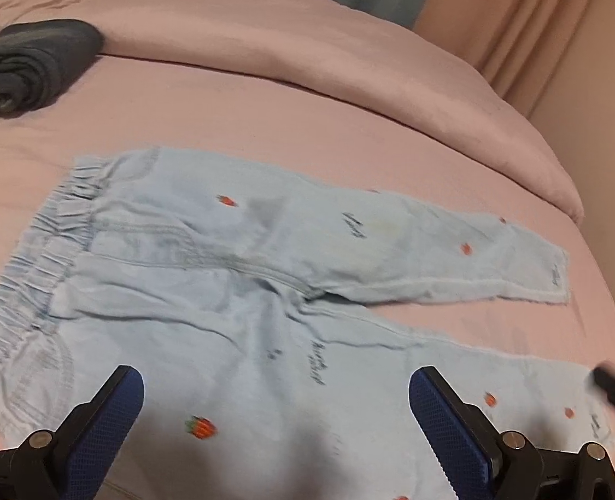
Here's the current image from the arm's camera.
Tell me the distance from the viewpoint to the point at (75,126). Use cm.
34.0 cm.
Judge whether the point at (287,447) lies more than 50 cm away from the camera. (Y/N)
N.
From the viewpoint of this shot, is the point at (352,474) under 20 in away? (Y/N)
Y.
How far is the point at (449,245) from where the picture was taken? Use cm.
35.6 cm.
